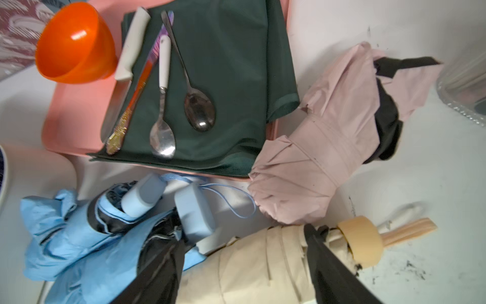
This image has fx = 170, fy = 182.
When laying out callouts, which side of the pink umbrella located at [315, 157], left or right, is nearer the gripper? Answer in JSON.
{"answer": "left"}
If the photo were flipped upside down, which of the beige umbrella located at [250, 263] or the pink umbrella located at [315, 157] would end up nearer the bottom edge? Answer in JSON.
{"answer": "the pink umbrella"}
